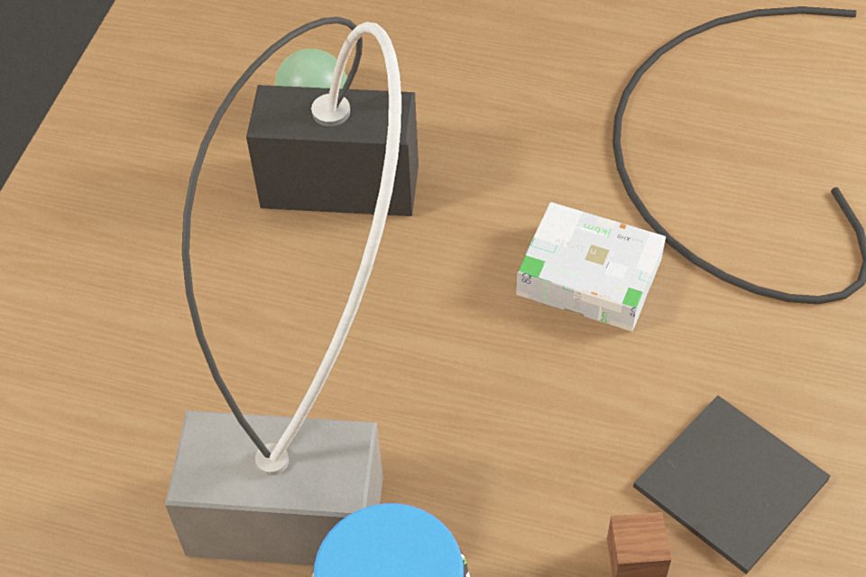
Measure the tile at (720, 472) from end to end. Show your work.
Actual span ≈ 8.9 cm
Edge pixels: (676, 438), (788, 525)
Span in pixels = √((788 - 676)² + (525 - 438)²) = 142 px
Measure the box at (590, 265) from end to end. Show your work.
Actual span ≈ 8.9 cm
Edge pixels: (529, 246), (650, 284)
Span in pixels = √((650 - 529)² + (284 - 246)²) = 127 px
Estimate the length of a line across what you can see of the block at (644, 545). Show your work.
Actual span ≈ 3.6 cm
Edge pixels: (608, 548), (668, 544)
Span in pixels = √((668 - 608)² + (548 - 544)²) = 60 px
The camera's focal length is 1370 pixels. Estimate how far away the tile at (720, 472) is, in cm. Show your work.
Distance = focal length · actual span / span in pixels = 1370 · 8.9 / 142 = 85.9 cm
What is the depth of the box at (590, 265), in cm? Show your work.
Distance = focal length · actual span / span in pixels = 1370 · 8.9 / 127 = 96.0 cm
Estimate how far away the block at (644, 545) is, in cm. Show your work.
Distance = focal length · actual span / span in pixels = 1370 · 3.6 / 60 = 82.2 cm
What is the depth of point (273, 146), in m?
0.971
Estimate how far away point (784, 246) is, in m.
1.000
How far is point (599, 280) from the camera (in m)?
0.951
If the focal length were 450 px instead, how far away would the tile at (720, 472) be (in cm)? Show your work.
Distance = focal length · actual span / span in pixels = 450 · 8.9 / 142 = 28.2 cm
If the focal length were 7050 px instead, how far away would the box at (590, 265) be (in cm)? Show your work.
Distance = focal length · actual span / span in pixels = 7050 · 8.9 / 127 = 494.1 cm
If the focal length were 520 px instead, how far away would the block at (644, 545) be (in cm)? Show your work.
Distance = focal length · actual span / span in pixels = 520 · 3.6 / 60 = 31.2 cm
